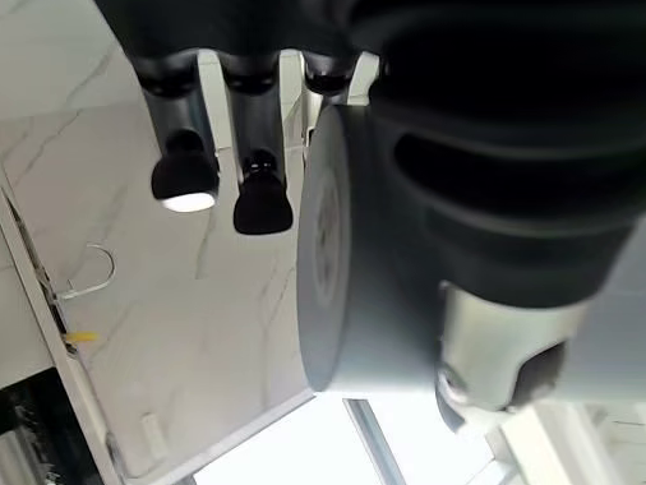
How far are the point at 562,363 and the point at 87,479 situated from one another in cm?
173.4

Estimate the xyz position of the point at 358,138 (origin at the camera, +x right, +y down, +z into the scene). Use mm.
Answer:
(7, -22, 84)

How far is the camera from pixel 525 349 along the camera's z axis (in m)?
0.068

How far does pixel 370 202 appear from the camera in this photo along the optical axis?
80 mm

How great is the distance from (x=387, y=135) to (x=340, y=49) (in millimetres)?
22

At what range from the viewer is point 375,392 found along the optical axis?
91 mm

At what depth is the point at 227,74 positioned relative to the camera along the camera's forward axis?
0.115 metres

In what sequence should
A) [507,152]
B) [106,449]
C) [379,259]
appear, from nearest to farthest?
[507,152], [379,259], [106,449]

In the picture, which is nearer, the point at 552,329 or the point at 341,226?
the point at 552,329

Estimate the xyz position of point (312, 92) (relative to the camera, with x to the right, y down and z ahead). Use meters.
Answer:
(-0.004, -0.044, 0.118)

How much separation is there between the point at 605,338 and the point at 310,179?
3.16 inches

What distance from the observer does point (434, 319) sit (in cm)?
7.8

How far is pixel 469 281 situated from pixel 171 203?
0.095 metres

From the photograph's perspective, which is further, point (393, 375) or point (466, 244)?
point (393, 375)

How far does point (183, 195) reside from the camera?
12.3 centimetres

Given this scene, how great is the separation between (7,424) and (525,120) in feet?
4.895

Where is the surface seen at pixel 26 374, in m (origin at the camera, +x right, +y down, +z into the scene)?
(-1.037, 0.461, 1.356)

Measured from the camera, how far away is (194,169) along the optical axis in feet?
0.406

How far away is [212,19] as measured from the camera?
8.0 cm

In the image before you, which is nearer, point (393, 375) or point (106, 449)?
point (393, 375)

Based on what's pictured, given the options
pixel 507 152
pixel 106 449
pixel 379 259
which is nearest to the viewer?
pixel 507 152

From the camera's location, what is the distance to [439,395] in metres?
0.083

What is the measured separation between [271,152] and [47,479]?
4.873 ft
